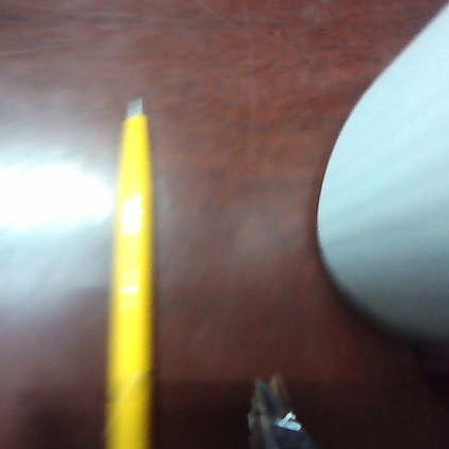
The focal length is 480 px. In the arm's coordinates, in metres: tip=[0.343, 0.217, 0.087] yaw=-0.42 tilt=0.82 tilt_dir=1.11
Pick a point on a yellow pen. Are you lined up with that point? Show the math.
Yellow pen: at (130, 280)
Spot straight below the gripper: (119, 378)
Gap right in the image ≈ 0.002 m
Gap up in the image ≈ 0.025 m
Image right, in the arm's axes = (cos(yaw), sin(yaw)) = (cos(-0.42), sin(-0.42)) = (0.913, -0.408)
Image up, in the arm's axes = (-sin(yaw), cos(yaw)) = (0.408, 0.913)
Move = gap right × image right + gap up × image up = 0.002 × (0.913, -0.408) + 0.025 × (0.408, 0.913) = (0.012, 0.022) m
New position = tip + move = (0.343, 0.217) + (0.012, 0.022) = (0.355, 0.239) m
Distance to move = √(0.012² + 0.022²) = 0.025 m
Lined up (within 0.02 m)? 0.025 ≥ 0.02, so no
